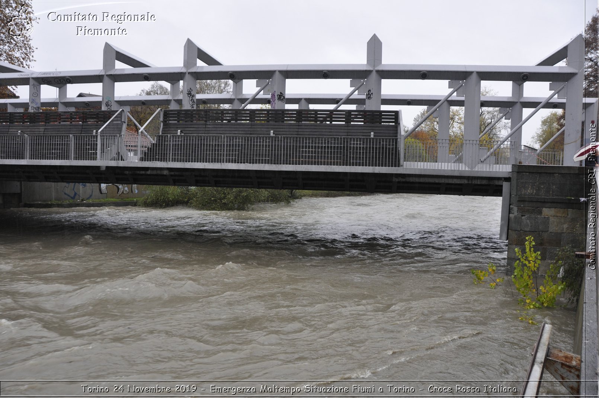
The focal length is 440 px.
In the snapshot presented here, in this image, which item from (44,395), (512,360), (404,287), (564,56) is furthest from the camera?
(564,56)

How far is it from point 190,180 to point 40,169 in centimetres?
500

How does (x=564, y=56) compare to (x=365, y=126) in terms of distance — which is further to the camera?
(x=564, y=56)

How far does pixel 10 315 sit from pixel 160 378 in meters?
3.45

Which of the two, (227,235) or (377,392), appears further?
(227,235)

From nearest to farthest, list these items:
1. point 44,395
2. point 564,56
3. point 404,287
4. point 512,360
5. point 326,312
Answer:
point 44,395
point 512,360
point 326,312
point 404,287
point 564,56

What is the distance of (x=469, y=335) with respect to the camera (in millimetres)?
6227

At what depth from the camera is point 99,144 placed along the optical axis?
41.1 feet

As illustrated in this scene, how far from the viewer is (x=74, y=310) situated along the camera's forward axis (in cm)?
712

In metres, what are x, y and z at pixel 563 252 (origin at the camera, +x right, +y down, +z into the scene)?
(4.90, 1.00, 8.22)

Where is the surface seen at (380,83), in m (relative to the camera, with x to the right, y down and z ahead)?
(2.62, -3.74, 14.35)

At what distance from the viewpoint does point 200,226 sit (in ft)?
63.4

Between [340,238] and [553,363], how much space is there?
1376 centimetres

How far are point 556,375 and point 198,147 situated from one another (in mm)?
10836

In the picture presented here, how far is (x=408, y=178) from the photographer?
38.1ft

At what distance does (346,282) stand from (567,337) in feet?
14.1

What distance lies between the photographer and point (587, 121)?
1689 cm

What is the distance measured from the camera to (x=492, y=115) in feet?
151

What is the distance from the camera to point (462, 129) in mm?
50062

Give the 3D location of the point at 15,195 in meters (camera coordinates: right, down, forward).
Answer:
(-15.13, -0.20, 23.52)

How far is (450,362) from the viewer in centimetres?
530

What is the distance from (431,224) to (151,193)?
1687 cm

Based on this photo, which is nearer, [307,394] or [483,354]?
[307,394]
